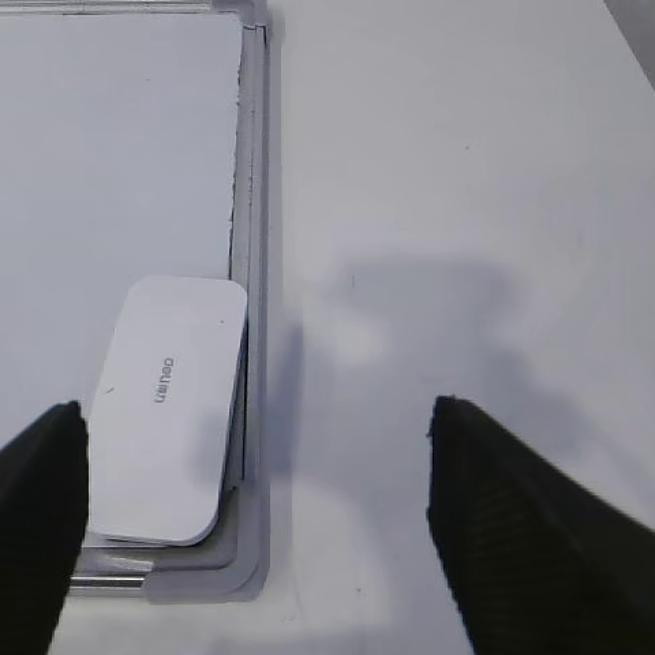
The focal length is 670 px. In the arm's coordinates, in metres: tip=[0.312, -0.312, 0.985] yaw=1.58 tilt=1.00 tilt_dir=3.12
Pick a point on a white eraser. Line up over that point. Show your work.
White eraser: pixel (160, 416)
Spot straight below the gripper: (226, 602)
Error right in the image ≈ -0.030 m
Error up in the image ≈ 0.073 m
Image right, in the arm's axes = (cos(yaw), sin(yaw)) = (cos(1.58), sin(1.58)) = (-0.009, 1.000)
Image up, in the arm's axes = (-sin(yaw), cos(yaw)) = (-1.000, -0.009)
Move = error right * image right + error up * image up = -0.030 * (-0.009, 1.000) + 0.073 * (-1.000, -0.009) = (-0.073, -0.031) m
New position = tip + move = (0.312, -0.312) + (-0.073, -0.031) = (0.239, -0.343) m
Length of the move = sqrt((-0.073)^2 + (-0.031)^2) = 0.079 m
Lined up to begin with (within 0.02 m)? 0.079 >= 0.02, so no
